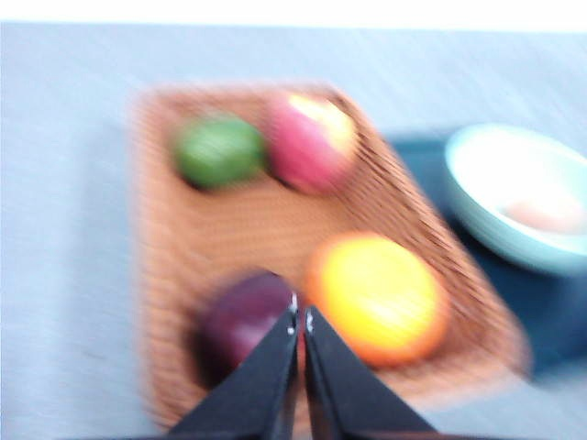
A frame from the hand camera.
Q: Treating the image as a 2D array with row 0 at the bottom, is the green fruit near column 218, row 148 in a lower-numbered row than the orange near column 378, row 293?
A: no
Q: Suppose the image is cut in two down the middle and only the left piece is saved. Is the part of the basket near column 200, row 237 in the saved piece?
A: yes
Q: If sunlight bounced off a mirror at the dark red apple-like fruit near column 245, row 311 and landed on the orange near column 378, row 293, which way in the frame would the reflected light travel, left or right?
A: right
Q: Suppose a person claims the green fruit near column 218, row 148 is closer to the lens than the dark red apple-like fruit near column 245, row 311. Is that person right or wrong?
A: wrong
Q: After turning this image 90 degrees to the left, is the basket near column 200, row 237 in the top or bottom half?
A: bottom
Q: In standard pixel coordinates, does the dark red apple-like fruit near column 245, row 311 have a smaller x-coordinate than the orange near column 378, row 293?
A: yes
